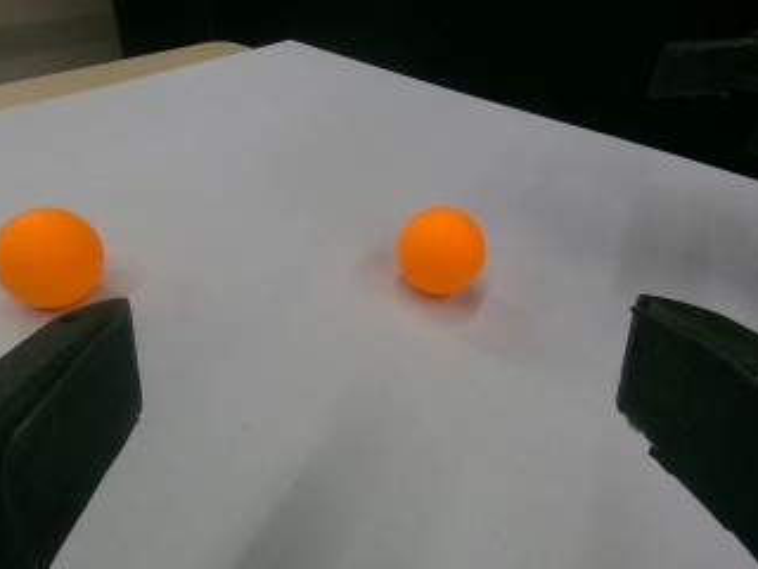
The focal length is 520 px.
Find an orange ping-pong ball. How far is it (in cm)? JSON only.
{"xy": [46, 245], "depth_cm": 19.1}
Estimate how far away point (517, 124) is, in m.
0.439
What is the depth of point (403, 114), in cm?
42.4
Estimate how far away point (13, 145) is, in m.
0.309
